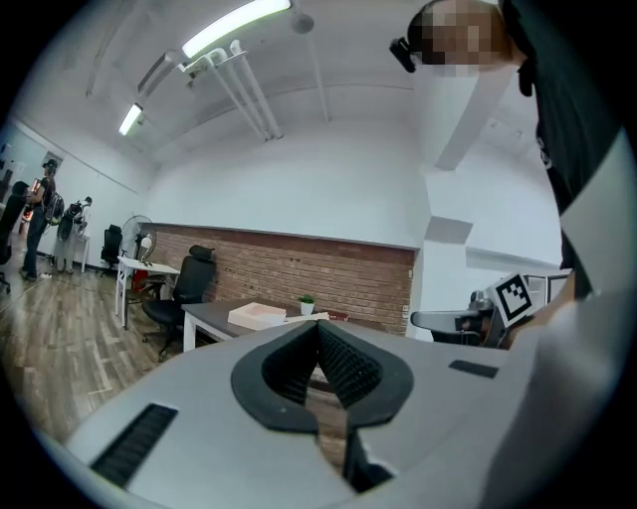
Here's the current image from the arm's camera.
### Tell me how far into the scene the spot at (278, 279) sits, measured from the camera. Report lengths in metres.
about 1.46 m

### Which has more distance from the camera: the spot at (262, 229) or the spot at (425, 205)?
the spot at (262, 229)

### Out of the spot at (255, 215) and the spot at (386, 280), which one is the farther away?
the spot at (255, 215)

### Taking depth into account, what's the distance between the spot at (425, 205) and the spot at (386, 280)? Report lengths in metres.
about 0.73 m

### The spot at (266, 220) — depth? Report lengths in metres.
about 1.49 m

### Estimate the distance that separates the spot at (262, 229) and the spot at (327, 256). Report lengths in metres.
about 0.72 m

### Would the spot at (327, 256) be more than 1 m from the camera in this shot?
yes

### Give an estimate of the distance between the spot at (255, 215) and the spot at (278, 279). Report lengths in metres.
about 0.73 m

